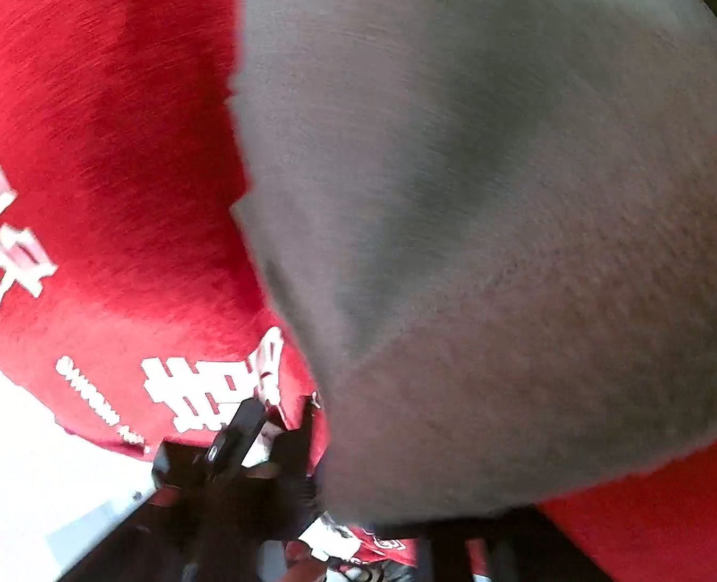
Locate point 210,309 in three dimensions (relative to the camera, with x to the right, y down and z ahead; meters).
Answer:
(-0.197, 0.022, 0.411)

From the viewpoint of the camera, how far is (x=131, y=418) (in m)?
0.540

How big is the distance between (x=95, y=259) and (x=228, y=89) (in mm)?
229

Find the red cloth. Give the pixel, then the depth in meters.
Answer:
(102, 147), 0.197 meters

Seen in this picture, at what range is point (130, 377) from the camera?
0.455m

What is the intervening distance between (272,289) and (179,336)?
26.8 centimetres

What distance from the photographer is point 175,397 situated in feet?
1.791

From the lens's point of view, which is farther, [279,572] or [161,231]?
[161,231]

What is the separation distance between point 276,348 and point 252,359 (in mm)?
55

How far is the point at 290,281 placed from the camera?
210 millimetres

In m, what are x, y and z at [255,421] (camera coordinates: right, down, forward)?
(-0.058, 0.073, 0.169)

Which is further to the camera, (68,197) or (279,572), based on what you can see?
(68,197)

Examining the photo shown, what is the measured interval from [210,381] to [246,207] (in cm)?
41.1

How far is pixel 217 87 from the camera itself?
0.224 m

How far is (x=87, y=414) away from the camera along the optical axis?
477mm

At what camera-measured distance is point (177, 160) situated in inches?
9.76

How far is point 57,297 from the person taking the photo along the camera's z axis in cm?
28.9

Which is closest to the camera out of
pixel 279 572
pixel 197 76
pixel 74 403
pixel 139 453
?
pixel 279 572

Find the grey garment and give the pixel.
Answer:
(528, 227)
